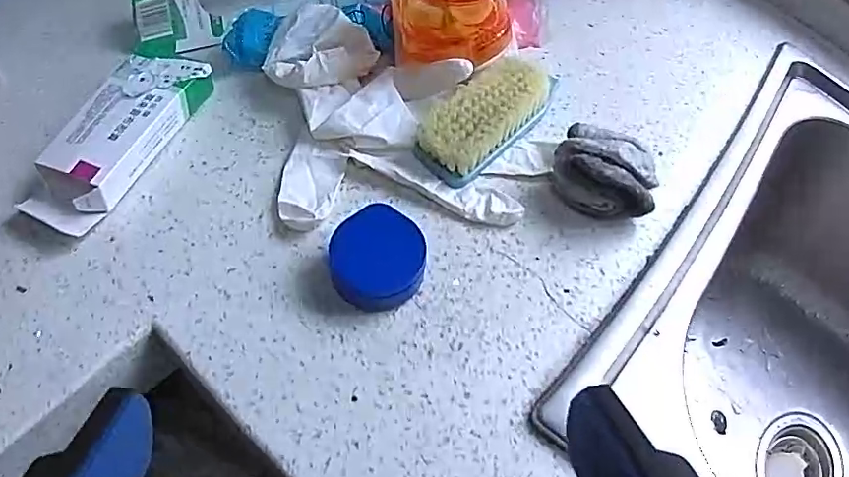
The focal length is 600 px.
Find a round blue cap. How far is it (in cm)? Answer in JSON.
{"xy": [376, 254], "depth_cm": 26.5}
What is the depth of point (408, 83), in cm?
32.8
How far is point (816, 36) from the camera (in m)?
0.42
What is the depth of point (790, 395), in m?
0.42
